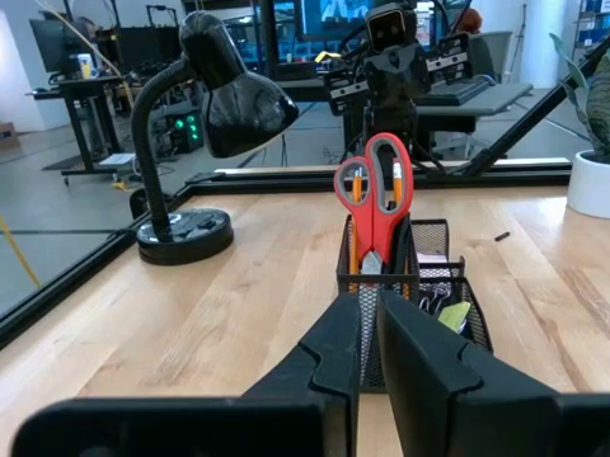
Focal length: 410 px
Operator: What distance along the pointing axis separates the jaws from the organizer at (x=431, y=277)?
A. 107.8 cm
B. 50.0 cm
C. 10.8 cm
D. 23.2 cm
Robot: D
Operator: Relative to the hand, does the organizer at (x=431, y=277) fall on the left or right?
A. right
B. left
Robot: A
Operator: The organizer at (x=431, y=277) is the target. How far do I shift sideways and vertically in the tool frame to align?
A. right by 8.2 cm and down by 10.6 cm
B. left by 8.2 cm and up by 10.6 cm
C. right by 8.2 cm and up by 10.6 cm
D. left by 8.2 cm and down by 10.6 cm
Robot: A
